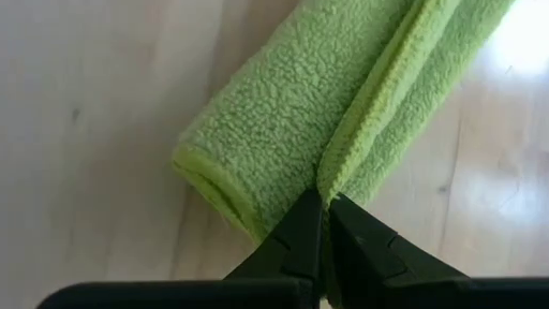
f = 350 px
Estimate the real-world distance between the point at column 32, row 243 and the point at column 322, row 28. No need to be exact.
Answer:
11 centimeters.
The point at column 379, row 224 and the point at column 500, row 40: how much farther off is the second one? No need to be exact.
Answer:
8 centimeters.
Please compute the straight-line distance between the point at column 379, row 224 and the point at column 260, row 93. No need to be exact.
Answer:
5 centimeters.
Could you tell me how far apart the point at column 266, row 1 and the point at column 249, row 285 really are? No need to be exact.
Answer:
11 centimeters.
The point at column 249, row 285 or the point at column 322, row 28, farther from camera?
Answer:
The point at column 322, row 28.
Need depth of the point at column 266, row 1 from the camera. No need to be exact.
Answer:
12 centimeters.
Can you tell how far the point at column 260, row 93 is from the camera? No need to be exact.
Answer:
10 centimeters.
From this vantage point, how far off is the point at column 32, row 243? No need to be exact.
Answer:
10 centimeters.
